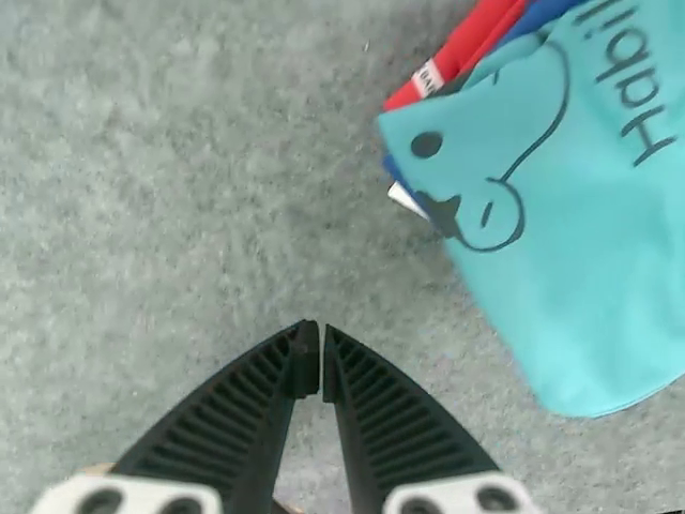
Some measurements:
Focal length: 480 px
farthest of point (x=274, y=97) and point (x=455, y=226) - Point (x=274, y=97).
farther item, point (x=599, y=457) vs the folded teal shirt at (x=557, y=213) - Point (x=599, y=457).
dist point (x=480, y=231) to the folded teal shirt at (x=557, y=213) - 27 mm.
distance from camera to point (x=291, y=207) - 228 mm.
